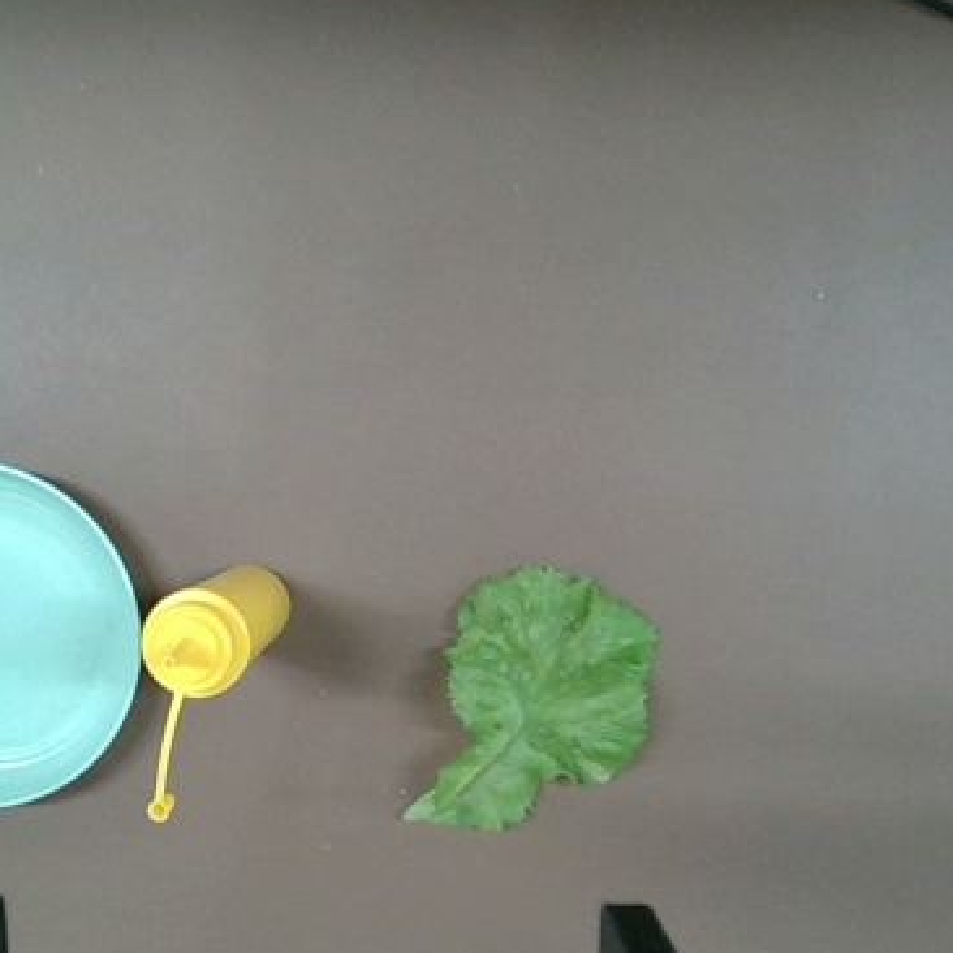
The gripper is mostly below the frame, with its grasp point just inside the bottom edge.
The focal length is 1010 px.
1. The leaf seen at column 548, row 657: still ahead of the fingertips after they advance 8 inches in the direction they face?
yes
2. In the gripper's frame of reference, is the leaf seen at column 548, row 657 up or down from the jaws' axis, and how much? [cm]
4.0 down
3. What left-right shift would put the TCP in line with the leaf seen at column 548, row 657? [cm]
10.8 right
